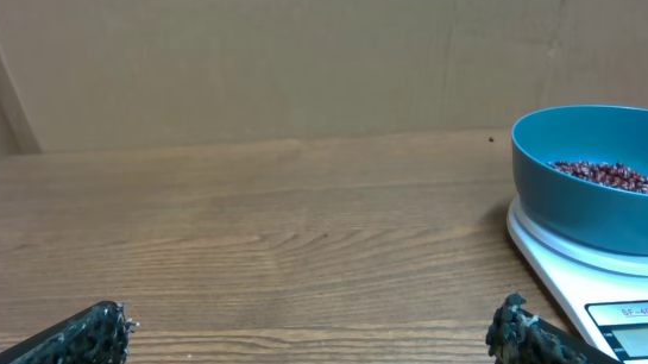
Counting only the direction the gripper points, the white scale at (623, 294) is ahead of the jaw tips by 139 mm.
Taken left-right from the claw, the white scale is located 218 mm right.
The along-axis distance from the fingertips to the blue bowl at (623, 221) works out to 153 mm.
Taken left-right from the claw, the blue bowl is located 210 mm right.
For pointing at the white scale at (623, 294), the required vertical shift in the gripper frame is down.
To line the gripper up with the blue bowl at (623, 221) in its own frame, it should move 210 mm right and 63 mm down.
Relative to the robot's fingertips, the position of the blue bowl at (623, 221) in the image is higher.
